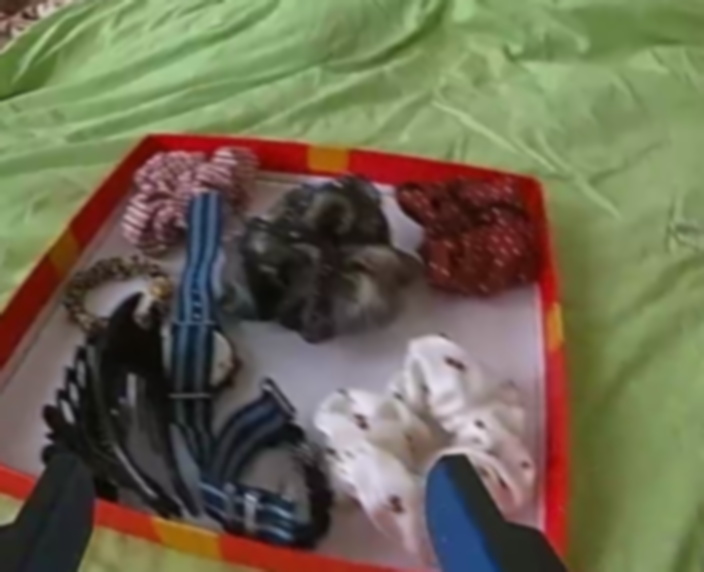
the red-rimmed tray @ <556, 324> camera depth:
298 mm.
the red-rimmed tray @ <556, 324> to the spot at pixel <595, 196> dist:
170 mm.
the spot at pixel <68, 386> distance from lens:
241 mm.
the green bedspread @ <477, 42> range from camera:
597 mm.
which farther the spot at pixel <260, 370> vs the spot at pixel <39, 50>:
The spot at pixel <39, 50>.
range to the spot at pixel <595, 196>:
428 mm.
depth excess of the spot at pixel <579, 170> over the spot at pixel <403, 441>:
208 mm.
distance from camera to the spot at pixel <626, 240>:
391 mm.
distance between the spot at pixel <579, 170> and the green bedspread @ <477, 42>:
219 mm.
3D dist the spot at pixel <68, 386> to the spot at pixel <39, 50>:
442 mm.
